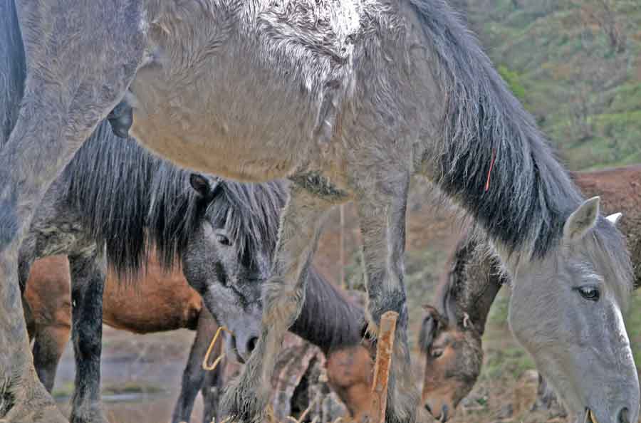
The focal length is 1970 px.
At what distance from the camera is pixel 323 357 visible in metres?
16.0

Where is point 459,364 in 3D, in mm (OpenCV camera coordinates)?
(1110, 1217, 15719)

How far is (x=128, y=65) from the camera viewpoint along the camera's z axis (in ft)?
25.7

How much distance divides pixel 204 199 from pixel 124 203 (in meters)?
0.75

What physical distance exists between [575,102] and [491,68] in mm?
16003

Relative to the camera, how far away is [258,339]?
396 inches

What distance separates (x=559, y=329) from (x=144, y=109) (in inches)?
106

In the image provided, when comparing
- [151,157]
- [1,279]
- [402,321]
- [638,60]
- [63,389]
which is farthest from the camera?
[638,60]

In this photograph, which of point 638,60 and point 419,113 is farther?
point 638,60

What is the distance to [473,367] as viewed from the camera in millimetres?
15734

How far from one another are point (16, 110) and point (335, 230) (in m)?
20.3

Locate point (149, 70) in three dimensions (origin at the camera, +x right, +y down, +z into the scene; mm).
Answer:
(-701, -581, 8102)

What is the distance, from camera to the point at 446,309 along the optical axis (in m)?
16.1

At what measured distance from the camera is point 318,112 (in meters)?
8.84

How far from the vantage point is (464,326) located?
16.0 metres

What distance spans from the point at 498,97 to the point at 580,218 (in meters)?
0.74

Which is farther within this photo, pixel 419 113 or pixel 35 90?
pixel 419 113

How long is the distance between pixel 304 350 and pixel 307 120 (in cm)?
818

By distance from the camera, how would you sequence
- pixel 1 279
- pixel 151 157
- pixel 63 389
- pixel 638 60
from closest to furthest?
pixel 1 279 < pixel 151 157 < pixel 63 389 < pixel 638 60

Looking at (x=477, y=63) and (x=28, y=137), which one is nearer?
(x=28, y=137)

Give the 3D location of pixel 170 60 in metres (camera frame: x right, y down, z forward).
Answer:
(-0.62, -0.62, 8.15)

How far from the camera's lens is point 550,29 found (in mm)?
28000

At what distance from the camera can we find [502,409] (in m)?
18.0
